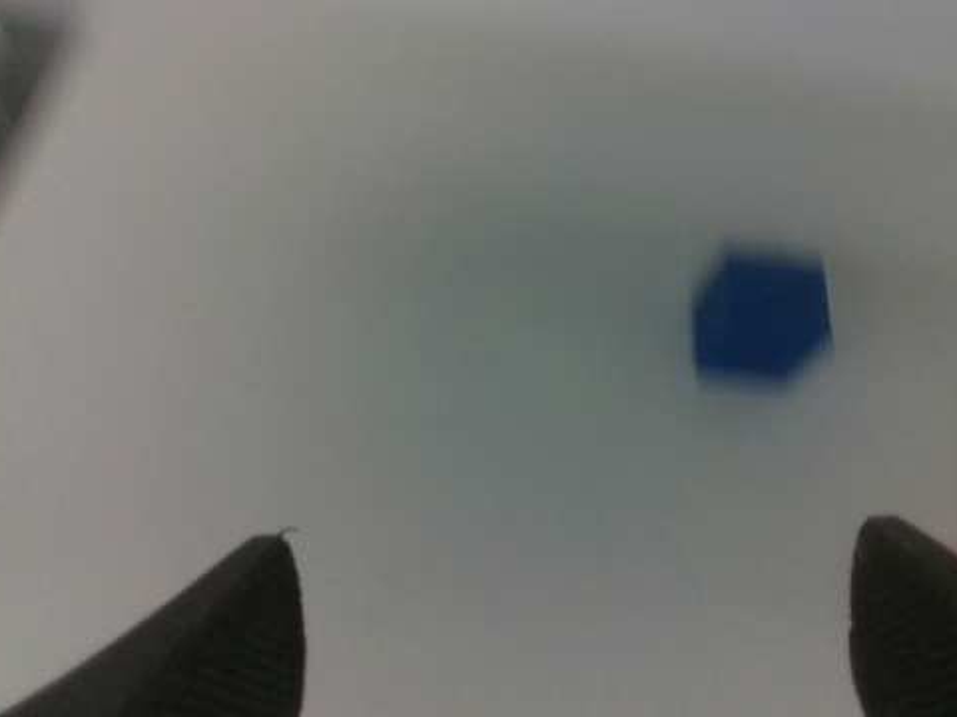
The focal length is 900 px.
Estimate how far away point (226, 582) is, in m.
0.101
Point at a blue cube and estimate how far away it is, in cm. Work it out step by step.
Position in the image: (762, 315)
Edge pixels: (692, 314), (830, 314)
Span in the image = 830 - 692 = 138 px
Real span ≈ 6.9 cm
Distance = focal length · real span / span in the image = 900 · 6.9 / 138 = 45.0 cm
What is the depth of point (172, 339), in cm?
42.1
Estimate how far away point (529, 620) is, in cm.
39.1
